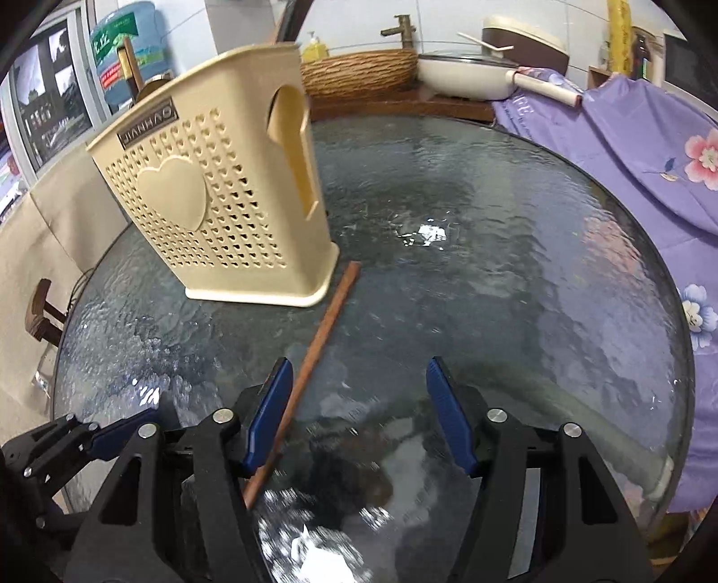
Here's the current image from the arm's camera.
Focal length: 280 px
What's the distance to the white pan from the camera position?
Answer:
That's 0.478 meters.
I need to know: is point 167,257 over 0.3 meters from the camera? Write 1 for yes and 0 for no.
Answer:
0
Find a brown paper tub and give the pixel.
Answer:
I can't answer that: there isn't a brown paper tub in the photo.
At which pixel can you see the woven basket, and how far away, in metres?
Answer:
359,72, 0.562 meters
